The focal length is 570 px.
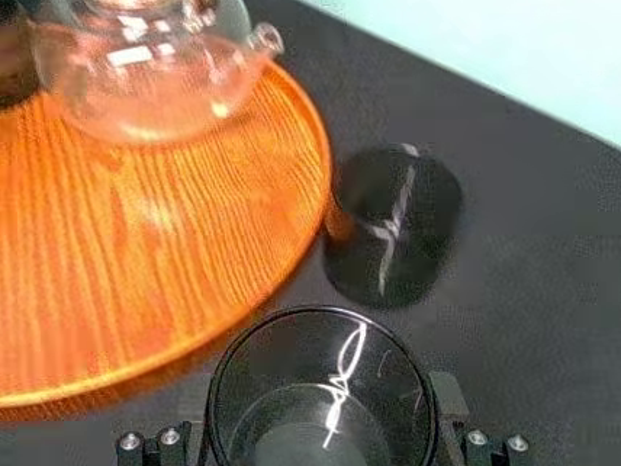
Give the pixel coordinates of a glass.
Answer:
[324, 414]

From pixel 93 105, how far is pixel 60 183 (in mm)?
53

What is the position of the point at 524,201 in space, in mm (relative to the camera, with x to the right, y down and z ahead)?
(134, -20, 360)

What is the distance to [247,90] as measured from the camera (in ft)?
1.16

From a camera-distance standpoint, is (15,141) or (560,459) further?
(15,141)

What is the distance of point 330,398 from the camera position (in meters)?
0.20

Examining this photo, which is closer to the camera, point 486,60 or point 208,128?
point 208,128

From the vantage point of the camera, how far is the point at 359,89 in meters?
0.44

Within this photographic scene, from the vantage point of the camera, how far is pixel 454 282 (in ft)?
1.03

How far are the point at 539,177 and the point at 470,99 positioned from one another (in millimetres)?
91

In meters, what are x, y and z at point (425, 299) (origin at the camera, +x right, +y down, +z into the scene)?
(0.061, 0.035, 0.305)

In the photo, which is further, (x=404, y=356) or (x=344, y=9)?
(x=344, y=9)

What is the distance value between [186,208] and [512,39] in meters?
0.27

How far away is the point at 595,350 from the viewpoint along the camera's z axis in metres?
0.29

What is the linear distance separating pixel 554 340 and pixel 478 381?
50mm

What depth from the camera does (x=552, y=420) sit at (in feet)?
0.86

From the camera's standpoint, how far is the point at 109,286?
297 mm

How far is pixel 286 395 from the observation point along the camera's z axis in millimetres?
200
